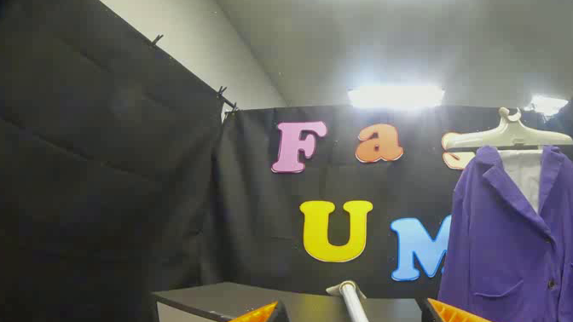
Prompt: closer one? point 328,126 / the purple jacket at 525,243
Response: purple jacket at 525,243

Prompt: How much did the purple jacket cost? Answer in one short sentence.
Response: The photo can't tell me the jacket's price.

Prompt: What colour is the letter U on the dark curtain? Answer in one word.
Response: Yellow

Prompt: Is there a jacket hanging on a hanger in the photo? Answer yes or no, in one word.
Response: Yes

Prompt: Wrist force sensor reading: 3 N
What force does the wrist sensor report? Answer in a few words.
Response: It reads 3 N

